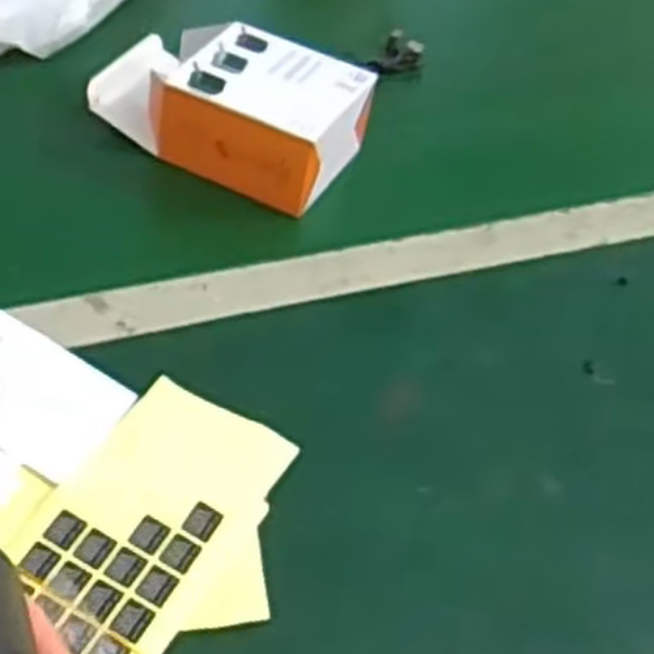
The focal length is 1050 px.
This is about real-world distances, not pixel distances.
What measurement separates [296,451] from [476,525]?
3.75 inches

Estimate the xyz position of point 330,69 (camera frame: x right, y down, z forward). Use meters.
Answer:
(0.002, -0.175, 0.709)

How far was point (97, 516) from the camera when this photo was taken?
49.9cm

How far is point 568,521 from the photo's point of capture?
21.53 inches

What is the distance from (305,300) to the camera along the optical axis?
2.077 ft

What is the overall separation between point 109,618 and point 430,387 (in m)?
0.22

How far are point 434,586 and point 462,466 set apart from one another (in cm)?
7.6

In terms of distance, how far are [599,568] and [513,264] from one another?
217 millimetres

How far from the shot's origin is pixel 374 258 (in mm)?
662

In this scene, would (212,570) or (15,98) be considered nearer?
(212,570)

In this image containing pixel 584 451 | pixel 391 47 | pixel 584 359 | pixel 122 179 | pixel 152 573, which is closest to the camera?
pixel 152 573

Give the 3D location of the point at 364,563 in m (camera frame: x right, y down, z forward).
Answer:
(0.016, 0.110, 0.509)

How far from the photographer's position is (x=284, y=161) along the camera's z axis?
2.188ft

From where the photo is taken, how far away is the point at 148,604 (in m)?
0.47

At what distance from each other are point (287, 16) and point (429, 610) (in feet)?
2.72

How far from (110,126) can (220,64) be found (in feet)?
0.33

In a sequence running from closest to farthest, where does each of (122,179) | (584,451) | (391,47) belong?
(584,451) < (122,179) < (391,47)

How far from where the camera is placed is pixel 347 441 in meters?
0.56

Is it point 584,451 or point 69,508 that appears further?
point 584,451

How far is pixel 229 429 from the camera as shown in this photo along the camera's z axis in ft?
1.82

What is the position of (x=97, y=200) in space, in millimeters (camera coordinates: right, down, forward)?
(-170, -93, 756)

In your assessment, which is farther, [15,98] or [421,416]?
[15,98]

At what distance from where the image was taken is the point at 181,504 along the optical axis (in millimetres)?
513
